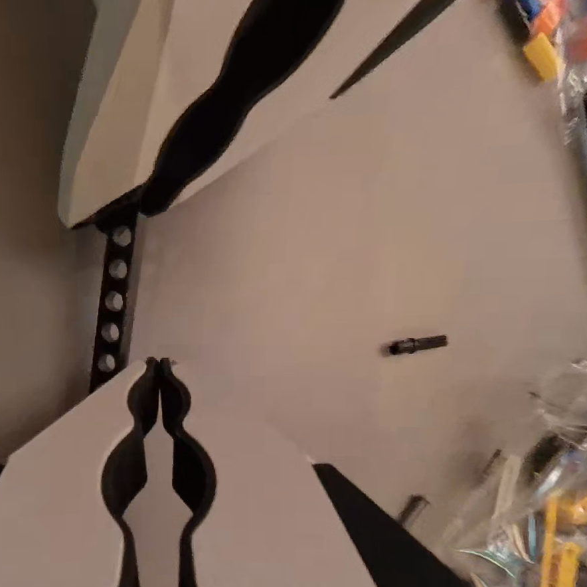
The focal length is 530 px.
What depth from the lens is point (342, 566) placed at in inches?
2.89

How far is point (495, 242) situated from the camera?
0.786ft

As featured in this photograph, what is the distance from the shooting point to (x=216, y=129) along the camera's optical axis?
0.138 metres

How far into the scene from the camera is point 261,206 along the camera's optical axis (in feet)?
0.623

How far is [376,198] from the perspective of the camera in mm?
214

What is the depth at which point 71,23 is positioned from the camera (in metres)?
0.168

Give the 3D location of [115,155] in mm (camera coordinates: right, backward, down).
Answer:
(-40, -122, -30)

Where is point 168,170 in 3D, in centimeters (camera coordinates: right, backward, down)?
(-3.2, -13.9, -2.9)

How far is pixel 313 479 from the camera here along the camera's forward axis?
0.090m

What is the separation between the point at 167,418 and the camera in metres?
0.123

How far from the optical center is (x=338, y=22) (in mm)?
134
